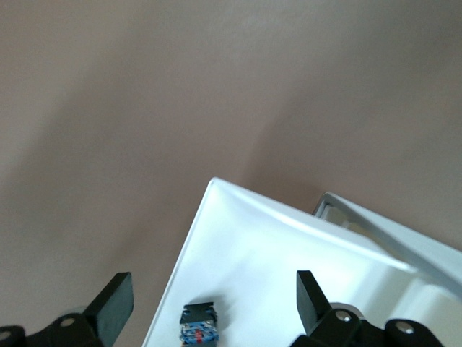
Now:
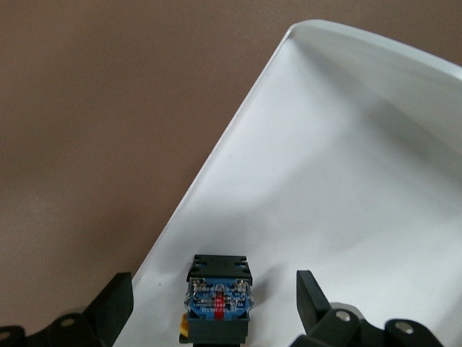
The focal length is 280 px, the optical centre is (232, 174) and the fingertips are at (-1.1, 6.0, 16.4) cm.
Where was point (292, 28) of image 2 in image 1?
[213, 179]
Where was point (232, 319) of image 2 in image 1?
[206, 342]
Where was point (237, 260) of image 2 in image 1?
[207, 306]
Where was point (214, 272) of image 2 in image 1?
[193, 317]
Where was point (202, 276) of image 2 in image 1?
[186, 322]
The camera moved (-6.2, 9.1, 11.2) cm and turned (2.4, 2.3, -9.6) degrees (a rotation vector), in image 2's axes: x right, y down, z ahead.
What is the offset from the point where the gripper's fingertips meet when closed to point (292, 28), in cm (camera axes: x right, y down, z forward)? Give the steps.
In image 1: (213, 179)
Lens distortion: small
Without the rotation = (213, 179) rotated by (-2.4, -2.3, 9.6) degrees = (200, 187)
Disparity in y = 187 − 28 = 159 px
Pixels from centre = 187 − 174 = 13 px
Depth = (focal length × move down − pixels from centre × move ahead) / disparity = (280 × 9.1 − 13 × 11.2) / 159 = (2548 − 145.6) / 159 = 2402.4 / 159 = 15.1 cm
Right of the camera = (x − centre x) × depth / focal length = (292 − 232) × 15.1 / 280 = 3.2 cm
Down from the camera = (y − centre y) × depth / focal length = (28 − 174) × 15.1 / 280 = -7.9 cm
Offset = (right, down, depth) − fingertips = (3.2, -7.9, 15.1) − (-1.1, 6.0, 16.4) = (4.3, -13.9, -1.3) cm
Between the fingers? no
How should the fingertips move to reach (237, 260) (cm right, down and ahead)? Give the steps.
In image 1: (207, 306)
Lens distortion: small
Without the rotation = (207, 306) rotated by (-2.4, -2.3, 9.6) degrees = (172, 314)
Disparity in x = 172 − 237 = -65 px
Pixels from centre = 172 − 232 = -60 px
Depth = (focal length × move right − pixels from centre × move ahead) / disparity = (280 × (-6.2) − (-60) × 11.2) / (-65) = (-1736 − (-672)) / (-65) = -1064 / (-65) = 16.4 cm
Right of the camera = (x − centre x) × depth / focal length = (237 − 232) × 16.4 / 280 = 0.3 cm
Down from the camera = (y − centre y) × depth / focal length = (260 − 174) × 16.4 / 280 = 5.0 cm
Offset = (right, down, depth) − fingertips = (0.3, 5.0, 16.4) − (-1.1, 6.0, 16.4) = (1.4, -1.0, 0.0) cm
Between the fingers? yes
